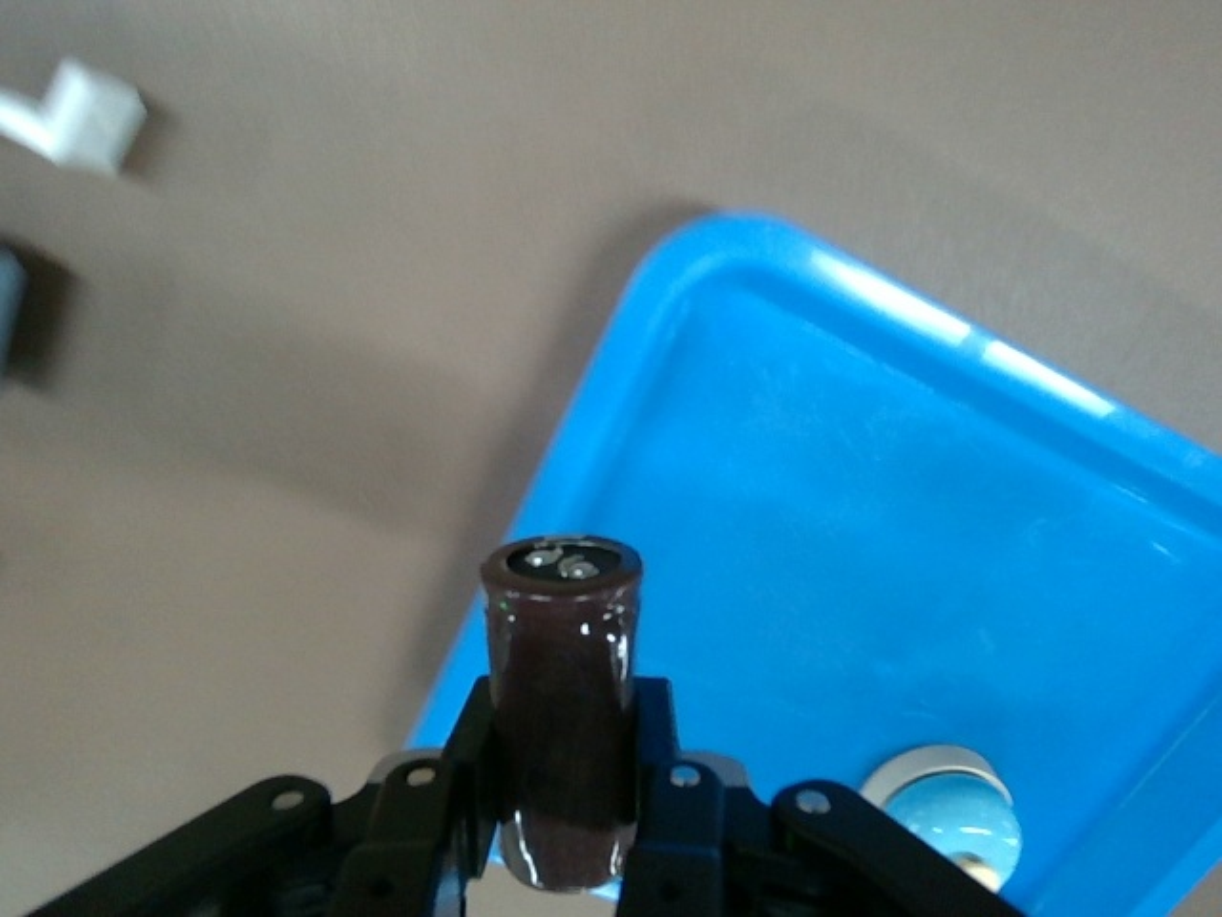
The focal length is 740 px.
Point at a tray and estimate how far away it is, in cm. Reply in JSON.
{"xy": [909, 539], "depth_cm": 28.5}
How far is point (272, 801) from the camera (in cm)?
10.9
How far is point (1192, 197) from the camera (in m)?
0.249
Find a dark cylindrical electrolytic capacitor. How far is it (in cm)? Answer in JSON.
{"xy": [562, 593], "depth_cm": 12.5}
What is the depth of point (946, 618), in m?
0.298
